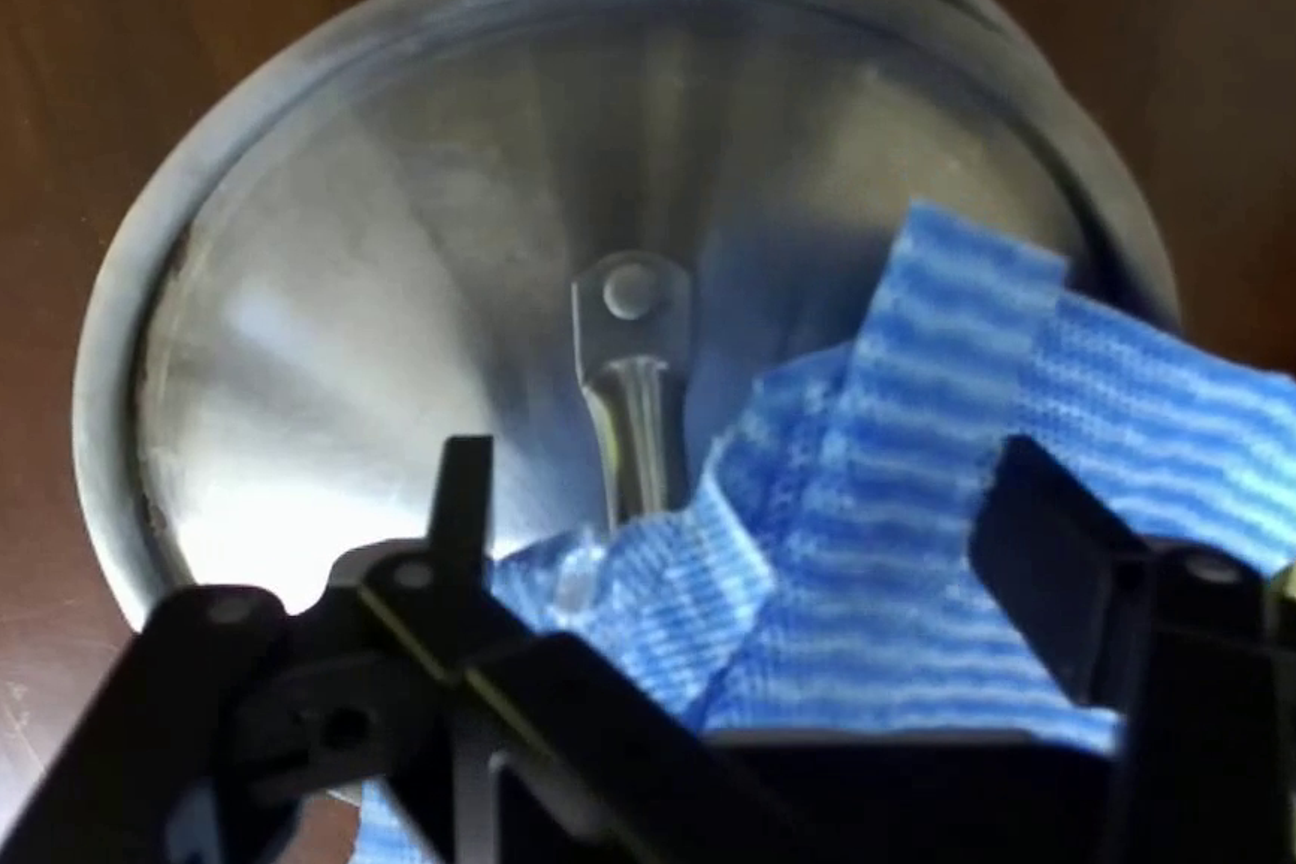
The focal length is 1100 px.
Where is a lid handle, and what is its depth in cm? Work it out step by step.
Pixel: (637, 404)
Endpoints: (628, 253), (647, 512)
Size in pixels = sqrt((647 - 628)^2 + (512 - 253)^2) = 260 px
Actual size: about 4.0 cm
Depth = focal length * actual size / size in pixels = 1100 * 4.0 / 260 = 16.9 cm
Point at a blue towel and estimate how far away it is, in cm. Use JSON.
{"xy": [887, 520], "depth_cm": 15.7}
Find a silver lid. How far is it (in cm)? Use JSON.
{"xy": [408, 253], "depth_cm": 17.3}
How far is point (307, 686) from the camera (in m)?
0.111
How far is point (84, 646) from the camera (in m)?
0.310
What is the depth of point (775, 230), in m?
0.170
